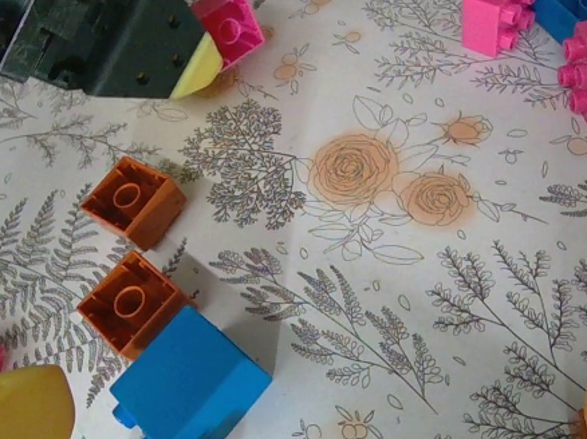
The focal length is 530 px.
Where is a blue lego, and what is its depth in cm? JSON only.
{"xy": [192, 384], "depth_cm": 17.0}
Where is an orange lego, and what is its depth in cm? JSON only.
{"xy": [136, 202], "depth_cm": 23.0}
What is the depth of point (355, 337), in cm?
19.9
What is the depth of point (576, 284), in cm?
19.2
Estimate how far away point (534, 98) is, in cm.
24.2
